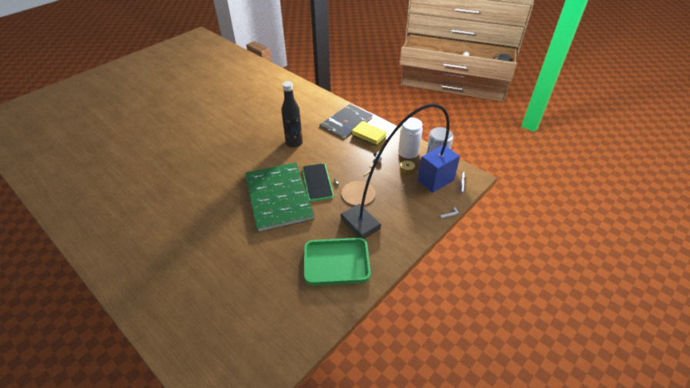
The camera's distance to the gear near (406, 167) comes out to 1.38 metres.
From the lens, the phone near (317, 182) is about 1.35 metres away.
The estimated depth of the sponge near (369, 133) from the camera is 1.49 metres.
For pixel (78, 126) versus pixel (295, 174), closer to the camera is pixel (295, 174).
